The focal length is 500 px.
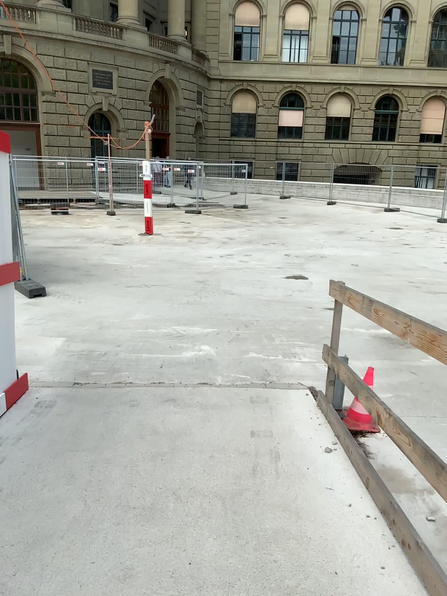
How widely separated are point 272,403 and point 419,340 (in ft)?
6.25

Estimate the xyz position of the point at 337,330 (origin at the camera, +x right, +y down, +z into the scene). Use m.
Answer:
(0.85, 0.26, 3.72)

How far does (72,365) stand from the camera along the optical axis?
483 cm

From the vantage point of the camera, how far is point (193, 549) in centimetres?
228

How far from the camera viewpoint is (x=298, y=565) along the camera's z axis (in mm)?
2197

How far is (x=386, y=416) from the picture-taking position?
2.54 m

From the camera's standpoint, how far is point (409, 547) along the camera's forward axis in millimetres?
2178

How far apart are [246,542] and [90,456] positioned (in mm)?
1239

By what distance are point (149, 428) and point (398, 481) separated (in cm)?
174

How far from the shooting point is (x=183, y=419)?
371 cm

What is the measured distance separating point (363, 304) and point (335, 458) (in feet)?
3.30

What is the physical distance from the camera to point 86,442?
10.9 ft

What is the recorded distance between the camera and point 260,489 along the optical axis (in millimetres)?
2795

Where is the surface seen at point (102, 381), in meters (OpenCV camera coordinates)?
(-1.10, 0.77, 4.45)

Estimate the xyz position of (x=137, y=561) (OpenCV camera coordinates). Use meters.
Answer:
(-0.39, 1.17, 2.19)

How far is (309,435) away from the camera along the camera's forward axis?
3.49 meters

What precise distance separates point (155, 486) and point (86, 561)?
25.7 inches
